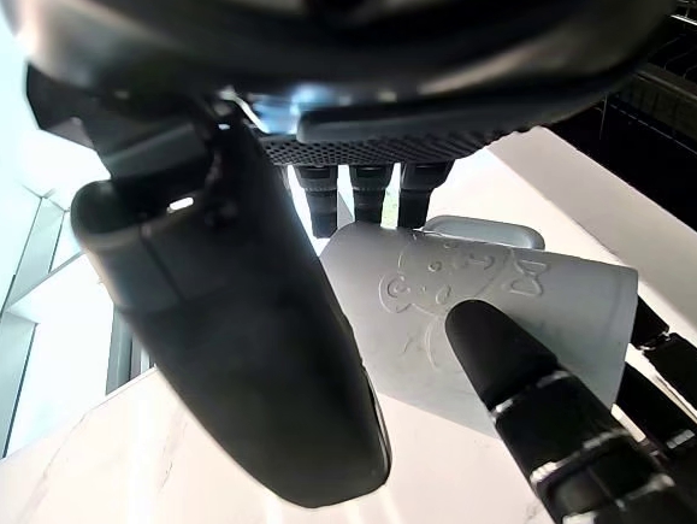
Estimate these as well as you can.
which one closer to camera, the spot at <334, 335> or the spot at <442, 270>?
the spot at <334, 335>
Give me the depth of the spot at <444, 280>. Measure in centimeters.
11.7 centimetres
How far away from the viewer does the spot at <541, 116> sit? Measure in centimeters.
5.5 centimetres
What is the distance between the spot at <541, 116> and the spot at <596, 502>, measured point to point? Measure in centimeters.
7.1 centimetres
